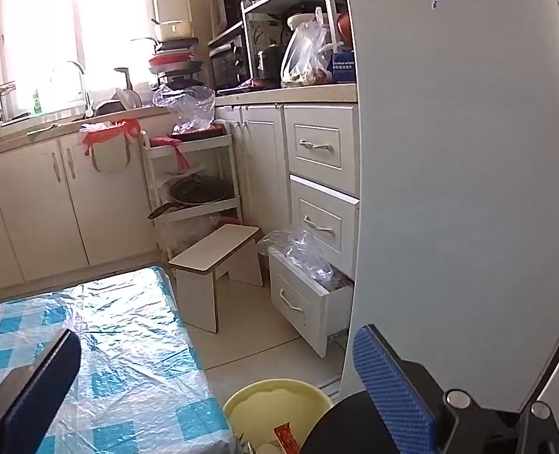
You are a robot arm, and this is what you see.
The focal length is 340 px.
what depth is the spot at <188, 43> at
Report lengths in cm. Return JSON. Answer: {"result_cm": 161.8}
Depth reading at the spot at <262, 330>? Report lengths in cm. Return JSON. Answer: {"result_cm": 114.1}
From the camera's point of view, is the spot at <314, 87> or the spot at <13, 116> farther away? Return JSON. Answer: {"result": "spot at <13, 116>"}
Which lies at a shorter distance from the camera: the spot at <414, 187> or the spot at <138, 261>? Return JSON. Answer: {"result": "spot at <414, 187>"}
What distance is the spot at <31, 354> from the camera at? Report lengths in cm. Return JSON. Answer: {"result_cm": 42.8}
